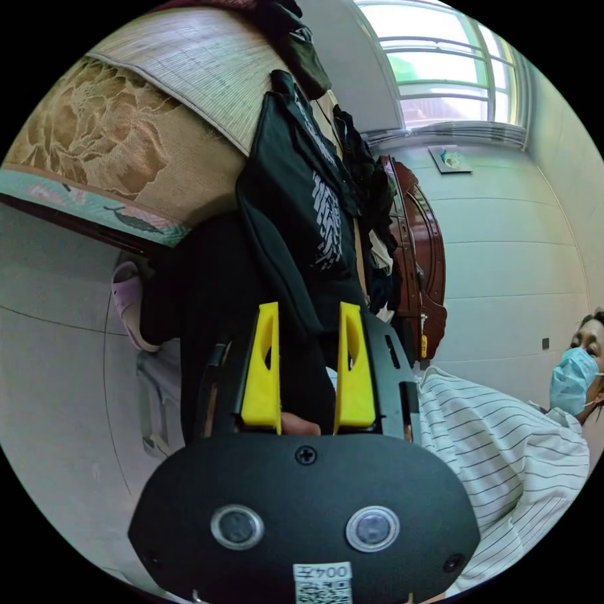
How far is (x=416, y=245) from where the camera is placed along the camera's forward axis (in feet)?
5.65

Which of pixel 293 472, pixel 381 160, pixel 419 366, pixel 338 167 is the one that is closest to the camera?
pixel 293 472

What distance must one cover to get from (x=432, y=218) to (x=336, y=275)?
77.15 inches

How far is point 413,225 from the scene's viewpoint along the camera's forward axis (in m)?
1.77

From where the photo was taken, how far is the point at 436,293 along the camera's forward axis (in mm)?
1554

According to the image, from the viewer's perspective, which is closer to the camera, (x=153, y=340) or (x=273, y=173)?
(x=273, y=173)

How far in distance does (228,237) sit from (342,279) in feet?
1.38

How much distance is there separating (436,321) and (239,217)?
1.86 m

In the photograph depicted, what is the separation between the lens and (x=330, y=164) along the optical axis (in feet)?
1.79

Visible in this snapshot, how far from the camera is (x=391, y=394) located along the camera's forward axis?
6.6 cm

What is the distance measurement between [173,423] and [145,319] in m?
0.32

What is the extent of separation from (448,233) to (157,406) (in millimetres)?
2627

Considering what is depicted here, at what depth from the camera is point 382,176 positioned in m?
0.85

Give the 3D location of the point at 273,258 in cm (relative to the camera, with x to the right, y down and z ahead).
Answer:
(-3.6, -5.4, 22.9)

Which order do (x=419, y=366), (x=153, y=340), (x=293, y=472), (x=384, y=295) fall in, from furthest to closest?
1. (x=419, y=366)
2. (x=384, y=295)
3. (x=153, y=340)
4. (x=293, y=472)

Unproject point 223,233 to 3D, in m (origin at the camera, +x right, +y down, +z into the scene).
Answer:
(-0.110, -0.097, 0.243)

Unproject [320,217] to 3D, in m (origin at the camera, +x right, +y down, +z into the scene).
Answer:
(0.046, -0.210, 0.444)

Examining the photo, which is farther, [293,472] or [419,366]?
[419,366]

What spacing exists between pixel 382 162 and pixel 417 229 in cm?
110.8

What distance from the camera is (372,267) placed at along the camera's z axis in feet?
3.51

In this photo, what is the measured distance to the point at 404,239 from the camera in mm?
1667

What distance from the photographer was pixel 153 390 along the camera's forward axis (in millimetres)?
446

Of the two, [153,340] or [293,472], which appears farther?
[153,340]
